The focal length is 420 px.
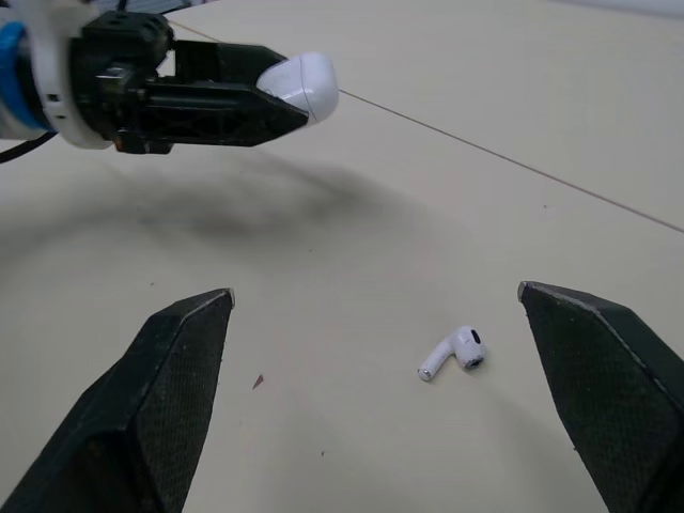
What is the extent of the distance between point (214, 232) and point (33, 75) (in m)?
0.116

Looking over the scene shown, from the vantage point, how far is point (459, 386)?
166 mm

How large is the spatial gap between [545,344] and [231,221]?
210 millimetres

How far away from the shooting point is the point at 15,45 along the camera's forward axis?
194 mm

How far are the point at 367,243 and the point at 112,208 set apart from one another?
7.00 inches

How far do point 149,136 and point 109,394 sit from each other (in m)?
0.175

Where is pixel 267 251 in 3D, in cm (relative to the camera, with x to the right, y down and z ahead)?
(-4.4, -0.5, 23.8)

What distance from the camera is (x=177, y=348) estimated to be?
70 mm

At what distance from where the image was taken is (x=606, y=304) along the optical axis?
0.256 ft

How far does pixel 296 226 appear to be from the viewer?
255 millimetres

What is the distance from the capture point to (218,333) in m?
0.093

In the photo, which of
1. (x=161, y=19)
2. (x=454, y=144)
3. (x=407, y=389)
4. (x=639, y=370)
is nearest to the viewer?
(x=639, y=370)

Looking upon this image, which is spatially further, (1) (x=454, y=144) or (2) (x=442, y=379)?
(1) (x=454, y=144)

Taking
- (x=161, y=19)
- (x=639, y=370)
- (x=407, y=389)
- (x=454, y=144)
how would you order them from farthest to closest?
1. (x=454, y=144)
2. (x=161, y=19)
3. (x=407, y=389)
4. (x=639, y=370)

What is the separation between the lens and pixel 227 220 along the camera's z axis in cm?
26.3

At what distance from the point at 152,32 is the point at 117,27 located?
0.016m

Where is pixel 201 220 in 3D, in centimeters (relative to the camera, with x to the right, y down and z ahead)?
(-9.2, -2.5, 26.5)

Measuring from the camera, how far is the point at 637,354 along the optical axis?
0.064 m

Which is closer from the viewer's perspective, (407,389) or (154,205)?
(407,389)

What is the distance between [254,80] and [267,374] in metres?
0.171

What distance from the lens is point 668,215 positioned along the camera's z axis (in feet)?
0.767

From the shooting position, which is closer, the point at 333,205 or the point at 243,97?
the point at 243,97

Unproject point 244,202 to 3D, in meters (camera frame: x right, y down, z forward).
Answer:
(-0.067, -0.038, 0.276)
